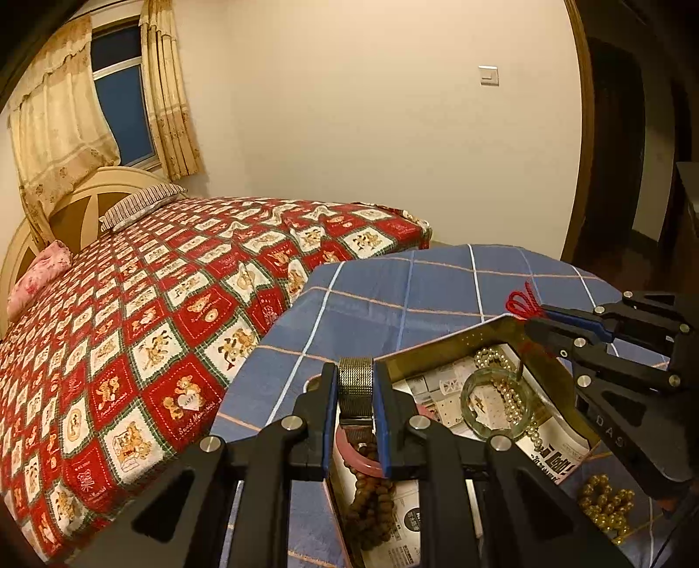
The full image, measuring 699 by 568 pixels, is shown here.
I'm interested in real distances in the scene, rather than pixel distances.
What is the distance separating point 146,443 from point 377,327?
0.299 metres

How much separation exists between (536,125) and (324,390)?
1348 millimetres

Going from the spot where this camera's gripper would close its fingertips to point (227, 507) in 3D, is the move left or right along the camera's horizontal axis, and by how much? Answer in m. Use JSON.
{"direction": "left", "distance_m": 0.033}

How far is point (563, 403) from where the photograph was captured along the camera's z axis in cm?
16.6

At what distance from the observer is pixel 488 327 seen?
0.224m

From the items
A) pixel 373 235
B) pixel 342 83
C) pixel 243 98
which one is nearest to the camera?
pixel 373 235

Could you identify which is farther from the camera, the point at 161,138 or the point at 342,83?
the point at 161,138

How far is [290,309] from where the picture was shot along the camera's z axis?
1.025 feet

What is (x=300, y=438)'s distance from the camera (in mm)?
70

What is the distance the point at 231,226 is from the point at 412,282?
21.06 inches

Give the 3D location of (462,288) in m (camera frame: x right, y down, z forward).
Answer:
(0.143, -0.017, 0.330)

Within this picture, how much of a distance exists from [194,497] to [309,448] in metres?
0.036

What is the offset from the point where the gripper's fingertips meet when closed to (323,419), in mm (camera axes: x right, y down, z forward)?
(-9, 2, -52)

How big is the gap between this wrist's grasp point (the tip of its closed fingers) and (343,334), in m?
0.157

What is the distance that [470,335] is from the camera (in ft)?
0.732

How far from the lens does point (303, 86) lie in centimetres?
131.1

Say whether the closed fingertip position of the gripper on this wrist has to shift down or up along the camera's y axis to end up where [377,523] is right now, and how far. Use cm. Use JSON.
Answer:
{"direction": "down", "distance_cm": 10.1}

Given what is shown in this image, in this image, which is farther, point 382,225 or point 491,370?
point 382,225

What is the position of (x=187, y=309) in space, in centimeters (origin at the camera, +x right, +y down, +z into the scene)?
(-24.6, 1.2, 34.6)

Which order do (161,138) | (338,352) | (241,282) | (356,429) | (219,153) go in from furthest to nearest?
(219,153) → (161,138) → (241,282) → (338,352) → (356,429)

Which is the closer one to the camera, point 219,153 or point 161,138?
point 161,138

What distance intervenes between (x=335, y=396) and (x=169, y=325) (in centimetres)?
34.4

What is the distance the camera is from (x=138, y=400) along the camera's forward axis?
23.1cm

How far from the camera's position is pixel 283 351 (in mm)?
271

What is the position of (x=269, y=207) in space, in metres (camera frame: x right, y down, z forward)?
(-0.247, -0.277, 0.739)

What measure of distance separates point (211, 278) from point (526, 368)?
46.3 cm

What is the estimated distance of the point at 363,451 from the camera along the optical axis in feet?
0.548
